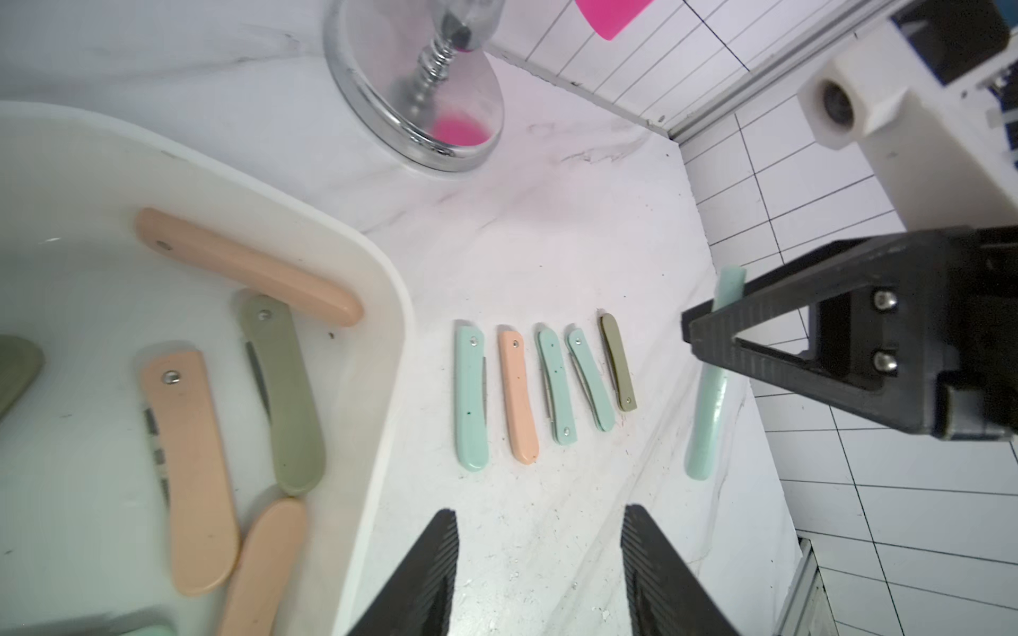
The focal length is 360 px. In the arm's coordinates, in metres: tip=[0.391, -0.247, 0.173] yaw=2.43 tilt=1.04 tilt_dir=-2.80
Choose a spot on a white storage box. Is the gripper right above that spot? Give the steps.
White storage box: pixel (385, 265)
Where the gripper would land: (354, 493)
Gap right in the image ≈ -0.022 m (measured parallel to the ground, though from here the point appears right of the landing spot)
Gap up in the image ≈ 0.102 m
Image right, in the arm's axes = (cos(yaw), sin(yaw)) = (cos(2.43), sin(2.43)) = (-0.757, 0.653)
Image up, in the arm's axes = (-sin(yaw), cos(yaw)) = (-0.653, -0.757)
Move = gap right × image right + gap up × image up = -0.022 × (-0.757, 0.653) + 0.102 × (-0.653, -0.757) = (-0.050, -0.092) m
Goal = tip + move = (0.391, -0.247) + (-0.050, -0.092) = (0.341, -0.339) m
Distance to move = √((-0.050)² + (-0.092)²) = 0.105 m
Lined up (within 0.02 m)? 0.105 ≥ 0.02, so no
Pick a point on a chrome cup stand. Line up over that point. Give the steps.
Chrome cup stand: pixel (418, 109)
Where the gripper would land: (354, 493)
Gap right in the image ≈ -0.003 m
Gap up in the image ≈ 0.255 m
Image right, in the arm's axes = (cos(yaw), sin(yaw)) = (cos(2.43), sin(2.43)) = (-0.757, 0.653)
Image up, in the arm's axes = (-sin(yaw), cos(yaw)) = (-0.653, -0.757)
Move = gap right × image right + gap up × image up = -0.003 × (-0.757, 0.653) + 0.255 × (-0.653, -0.757) = (-0.164, -0.195) m
Goal = tip + move = (0.391, -0.247) + (-0.164, -0.195) = (0.227, -0.442) m
Distance to move = √((-0.164)² + (-0.195)²) = 0.255 m
Lined up already (within 0.02 m)? 0.255 ≥ 0.02, so no
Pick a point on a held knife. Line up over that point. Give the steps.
Held knife: pixel (710, 395)
Where the gripper would land: (354, 493)
Gap right in the image ≈ 0.101 m
Gap up in the image ≈ 0.041 m
Image right, in the arm's axes = (cos(yaw), sin(yaw)) = (cos(2.43), sin(2.43)) = (-0.757, 0.653)
Image up, in the arm's axes = (-sin(yaw), cos(yaw)) = (-0.653, -0.757)
Move = gap right × image right + gap up × image up = 0.101 × (-0.757, 0.653) + 0.041 × (-0.653, -0.757) = (-0.103, 0.035) m
Goal = tip + move = (0.391, -0.247) + (-0.103, 0.035) = (0.288, -0.212) m
Distance to move = √((-0.103)² + 0.035²) = 0.109 m
Lined up already (within 0.02 m)? 0.109 ≥ 0.02, so no
